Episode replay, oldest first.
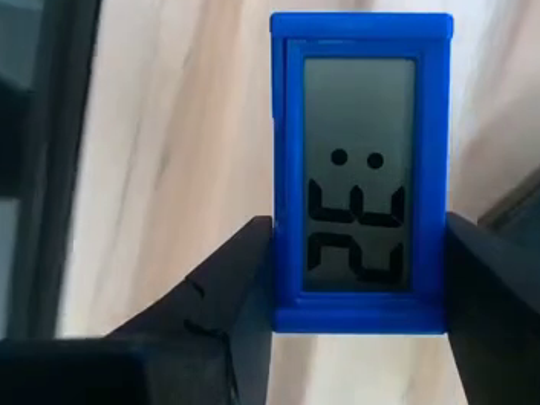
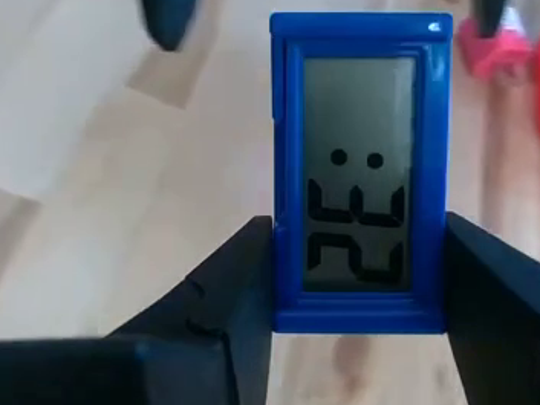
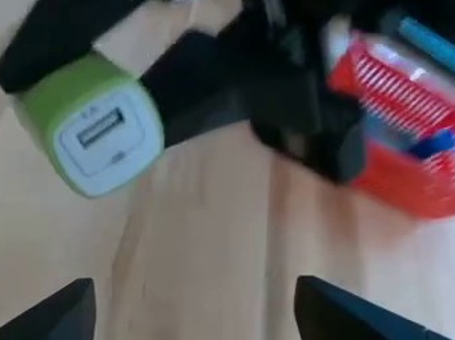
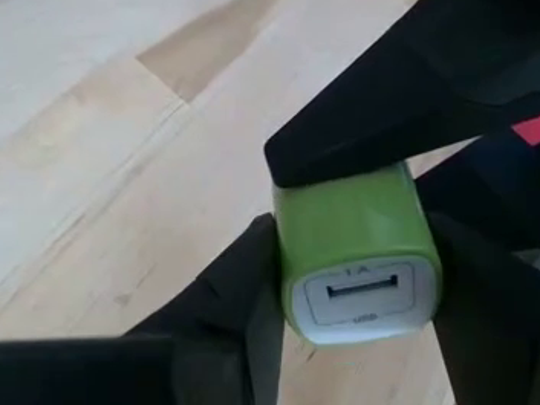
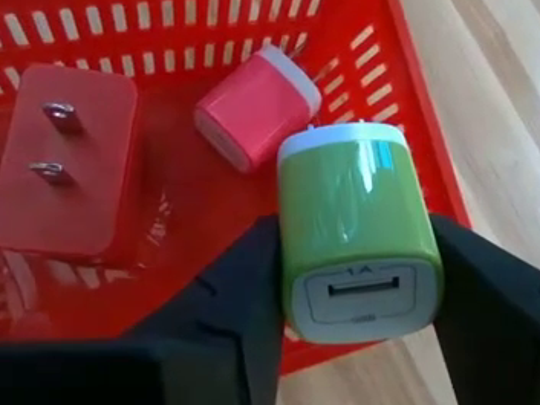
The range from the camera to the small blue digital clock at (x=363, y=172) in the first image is 9.2cm.
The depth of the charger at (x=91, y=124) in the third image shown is 10.1cm.
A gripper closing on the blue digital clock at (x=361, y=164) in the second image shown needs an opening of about 3.3cm.
